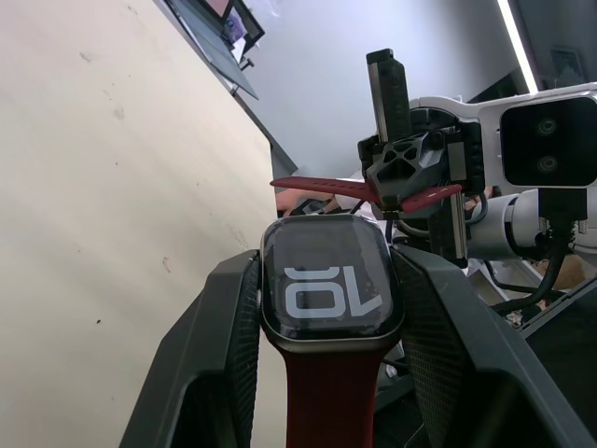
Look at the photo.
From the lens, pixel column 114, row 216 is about 178 mm away.
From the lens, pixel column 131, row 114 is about 247 mm away.
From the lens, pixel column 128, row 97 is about 256 mm away.
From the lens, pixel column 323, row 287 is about 88 mm away.
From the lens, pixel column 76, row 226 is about 154 mm away.
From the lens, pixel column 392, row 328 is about 80 mm away.
